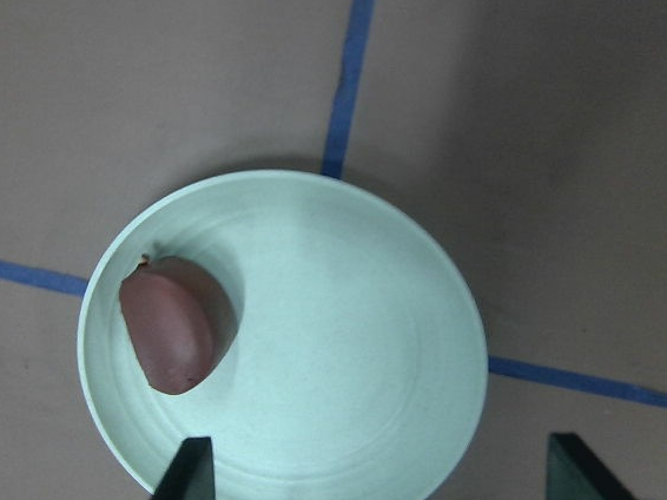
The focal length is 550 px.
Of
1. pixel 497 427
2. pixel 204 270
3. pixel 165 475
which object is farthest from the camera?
pixel 497 427

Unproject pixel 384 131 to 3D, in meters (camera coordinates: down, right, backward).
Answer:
(-0.056, 0.024, -0.258)

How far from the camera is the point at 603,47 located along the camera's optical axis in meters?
0.243

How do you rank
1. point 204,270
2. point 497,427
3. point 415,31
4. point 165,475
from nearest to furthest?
point 165,475
point 415,31
point 204,270
point 497,427

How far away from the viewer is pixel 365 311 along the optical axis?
27.8 centimetres

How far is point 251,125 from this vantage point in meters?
0.261

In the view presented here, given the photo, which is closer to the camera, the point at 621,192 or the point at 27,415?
the point at 621,192

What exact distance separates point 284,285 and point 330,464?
10.5 centimetres

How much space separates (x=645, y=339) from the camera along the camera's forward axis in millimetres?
278

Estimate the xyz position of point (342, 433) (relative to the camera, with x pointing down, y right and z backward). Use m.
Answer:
(0.100, 0.005, -0.297)

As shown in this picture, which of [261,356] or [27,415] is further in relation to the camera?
[27,415]

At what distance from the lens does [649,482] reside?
0.299m

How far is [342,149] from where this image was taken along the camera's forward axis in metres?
0.261

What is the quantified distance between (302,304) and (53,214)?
13.5cm

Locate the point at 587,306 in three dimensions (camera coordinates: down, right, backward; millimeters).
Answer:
(28, 129, -275)

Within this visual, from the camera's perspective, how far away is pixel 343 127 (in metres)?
0.259

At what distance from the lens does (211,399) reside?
29.6cm

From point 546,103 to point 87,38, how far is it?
8.47 inches

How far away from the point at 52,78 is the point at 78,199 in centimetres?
5.9

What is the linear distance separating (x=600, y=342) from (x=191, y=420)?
0.221 meters

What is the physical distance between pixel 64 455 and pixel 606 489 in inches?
11.85

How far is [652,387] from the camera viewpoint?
0.285 metres

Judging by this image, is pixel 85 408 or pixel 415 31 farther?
pixel 85 408
